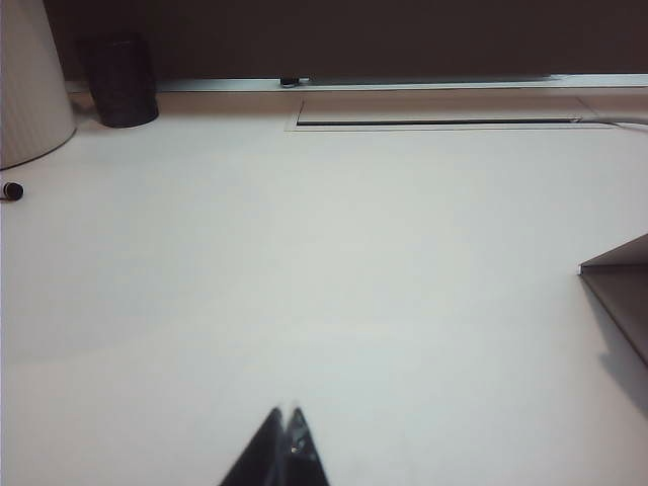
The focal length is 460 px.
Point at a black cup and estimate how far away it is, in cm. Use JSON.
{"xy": [123, 82], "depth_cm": 55.9}
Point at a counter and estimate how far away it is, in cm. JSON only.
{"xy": [304, 263], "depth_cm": 34.0}
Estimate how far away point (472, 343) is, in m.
0.27
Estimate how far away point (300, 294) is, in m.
0.31
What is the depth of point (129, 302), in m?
0.31
